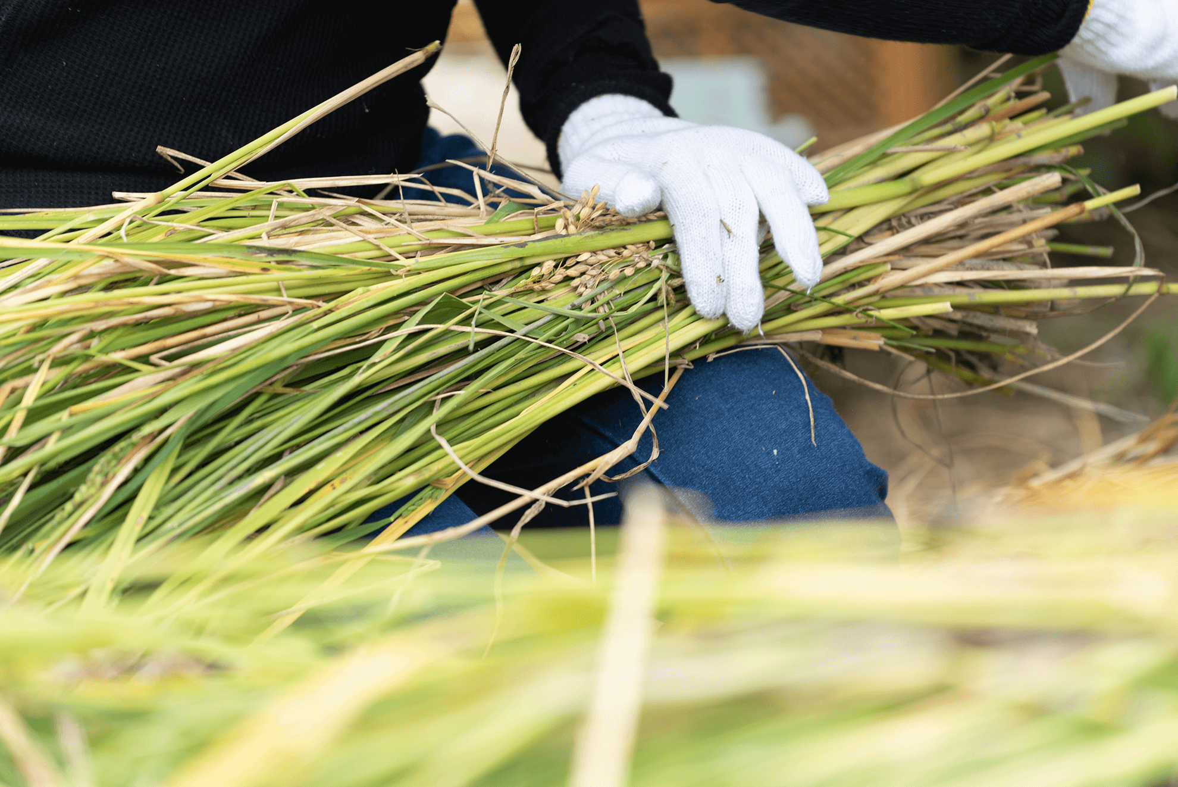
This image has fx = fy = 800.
Q1. Given the white fabric cuff seen at (598, 120) and the white knitted glove seen at (699, 196), return the one closer to the camera. Tell me briefly.
A1. The white knitted glove, by the look of it.

Q2. How far is the glove finger seen at (740, 249) from me, looking through this camera? Tell me briefly.
A2. Approximately 432 mm.

Q3. Do you know how wide the glove thumb seen at (613, 184) is? Tell me briefly.
A3. It's about 23 mm across.

Q4. In the real world, how wide is the glove finger seen at (740, 249)? Tell me briefly.
A4. About 20 mm.

Q5. Does the white knitted glove seen at (699, 196) have a width larger than 200 mm?
A5. No.

